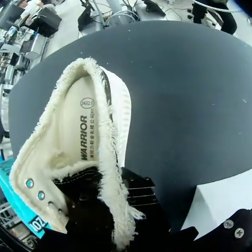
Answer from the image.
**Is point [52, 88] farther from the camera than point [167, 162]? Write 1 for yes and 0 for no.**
1

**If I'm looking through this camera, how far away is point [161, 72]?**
177 mm

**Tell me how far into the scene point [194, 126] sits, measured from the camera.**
171 mm

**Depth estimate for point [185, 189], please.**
179 mm

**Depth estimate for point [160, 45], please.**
172 mm

